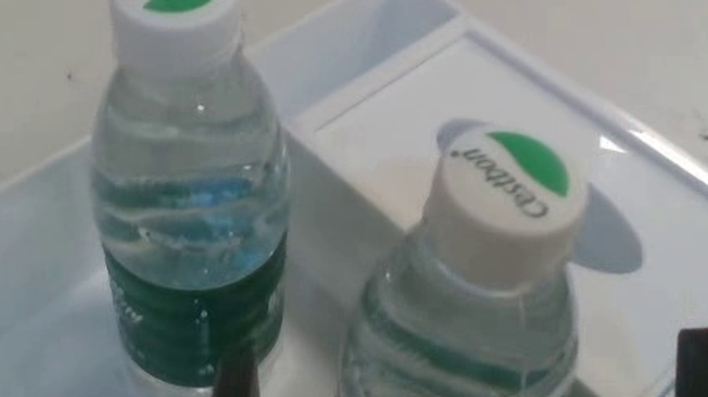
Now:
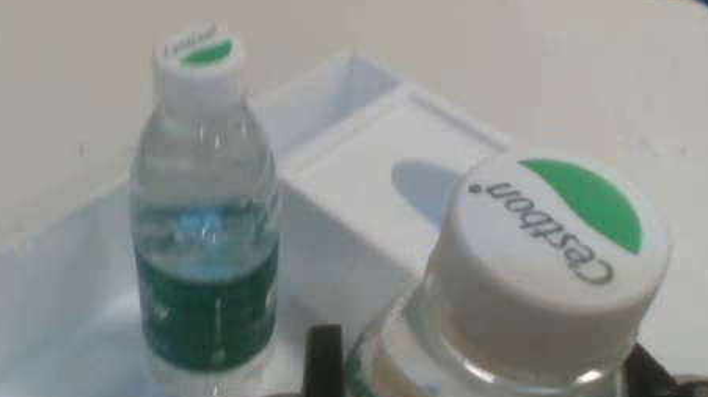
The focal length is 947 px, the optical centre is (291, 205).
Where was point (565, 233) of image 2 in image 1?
moved
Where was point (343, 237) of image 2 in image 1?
[371, 219]
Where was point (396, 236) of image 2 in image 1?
hidden
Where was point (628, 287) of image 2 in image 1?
moved
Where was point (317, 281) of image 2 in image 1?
[338, 265]
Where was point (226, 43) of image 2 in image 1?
out of view
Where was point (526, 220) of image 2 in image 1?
moved
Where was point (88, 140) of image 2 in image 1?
[74, 67]
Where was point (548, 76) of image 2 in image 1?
[632, 3]
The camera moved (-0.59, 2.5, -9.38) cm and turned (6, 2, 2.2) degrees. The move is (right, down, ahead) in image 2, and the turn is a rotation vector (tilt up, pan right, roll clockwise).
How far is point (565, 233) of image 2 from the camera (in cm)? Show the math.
In image 1: it moved, so can't triangulate
Estimated depth ~ 14.9 cm
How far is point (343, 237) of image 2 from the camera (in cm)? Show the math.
In image 1: (371, 219)
Lens distortion: small
Without the rotation = (371, 219) rotated by (-6, -2, -2.2) degrees = (341, 316)
Parallax in y = 316 - 237 = 79 px
Pixels from centre = 316 - 205 = 111 px
Depth = (focal length * move down - pixels from centre * move ahead) / parallax = (947 * 2.5 - 111 * (-9.38)) / 79 = (2367.5 - (-1041.18)) / 79 = 3408.68 / 79 = 43.1 cm
